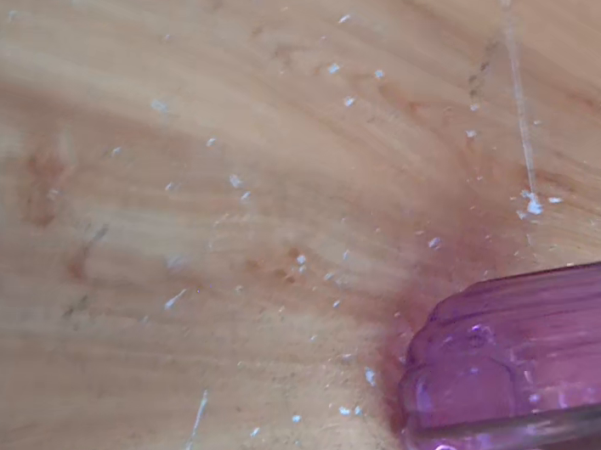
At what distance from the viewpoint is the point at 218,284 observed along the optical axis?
0.250 metres

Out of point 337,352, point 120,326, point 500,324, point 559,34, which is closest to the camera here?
point 500,324

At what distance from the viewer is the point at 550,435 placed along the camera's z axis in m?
0.180

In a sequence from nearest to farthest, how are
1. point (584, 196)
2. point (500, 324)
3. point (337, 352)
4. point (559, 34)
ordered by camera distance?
point (500, 324), point (337, 352), point (584, 196), point (559, 34)

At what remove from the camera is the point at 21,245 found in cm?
23.2

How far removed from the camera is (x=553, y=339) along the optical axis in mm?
184

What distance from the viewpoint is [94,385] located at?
0.739ft

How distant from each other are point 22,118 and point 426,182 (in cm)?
17.3

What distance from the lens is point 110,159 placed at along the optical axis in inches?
9.89

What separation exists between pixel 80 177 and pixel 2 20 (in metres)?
0.061

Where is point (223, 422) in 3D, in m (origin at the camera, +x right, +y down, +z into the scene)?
(-0.024, 0.069, 0.235)

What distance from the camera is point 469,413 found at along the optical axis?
0.699 feet

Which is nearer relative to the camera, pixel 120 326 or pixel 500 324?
pixel 500 324

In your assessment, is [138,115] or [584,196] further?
[584,196]

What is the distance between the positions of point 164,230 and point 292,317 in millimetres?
59

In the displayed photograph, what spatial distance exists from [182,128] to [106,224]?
4.8 cm

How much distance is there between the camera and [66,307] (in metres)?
0.230

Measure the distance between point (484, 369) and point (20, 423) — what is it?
0.495 ft

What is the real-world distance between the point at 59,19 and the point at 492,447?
22.7 centimetres

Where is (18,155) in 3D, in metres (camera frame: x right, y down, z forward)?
(-0.092, -0.023, 0.241)

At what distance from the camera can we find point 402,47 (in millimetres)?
328

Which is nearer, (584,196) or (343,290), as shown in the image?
(343,290)

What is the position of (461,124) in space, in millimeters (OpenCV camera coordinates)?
(95, -56, 328)
